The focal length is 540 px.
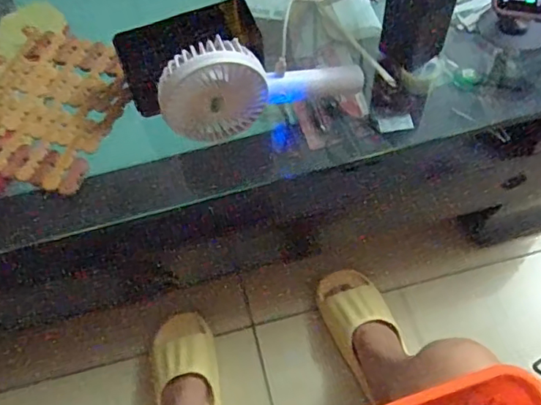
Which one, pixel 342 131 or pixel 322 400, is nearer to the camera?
pixel 342 131

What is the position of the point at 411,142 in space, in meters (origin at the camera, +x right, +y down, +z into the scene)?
(0.203, -0.086, 0.779)

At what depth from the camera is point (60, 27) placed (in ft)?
3.05

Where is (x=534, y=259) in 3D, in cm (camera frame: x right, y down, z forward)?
(66.3, 14.5, 136.0)

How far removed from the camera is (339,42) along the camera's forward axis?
842 millimetres

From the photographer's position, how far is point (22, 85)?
61.3cm

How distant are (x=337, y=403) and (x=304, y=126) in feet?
1.48

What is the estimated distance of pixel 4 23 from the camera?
0.91 metres

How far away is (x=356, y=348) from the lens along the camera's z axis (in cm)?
86.8

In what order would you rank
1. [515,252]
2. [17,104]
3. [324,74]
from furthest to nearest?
[515,252], [17,104], [324,74]

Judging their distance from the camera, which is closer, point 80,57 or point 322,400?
point 80,57

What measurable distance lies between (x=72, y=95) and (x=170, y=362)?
0.45m

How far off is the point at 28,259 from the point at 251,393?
1.398ft

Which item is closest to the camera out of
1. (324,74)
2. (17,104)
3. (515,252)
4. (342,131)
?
(324,74)

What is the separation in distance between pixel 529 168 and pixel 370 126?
292mm

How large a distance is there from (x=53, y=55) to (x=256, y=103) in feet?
0.92

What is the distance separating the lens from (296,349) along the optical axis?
0.94 m

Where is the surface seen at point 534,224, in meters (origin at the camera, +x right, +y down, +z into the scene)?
(0.459, 0.039, 0.941)

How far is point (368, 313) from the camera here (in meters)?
0.88

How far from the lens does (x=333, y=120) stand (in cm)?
76.9

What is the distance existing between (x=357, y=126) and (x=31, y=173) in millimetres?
435

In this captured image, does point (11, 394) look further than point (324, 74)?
Yes

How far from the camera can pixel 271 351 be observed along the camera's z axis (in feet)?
3.09
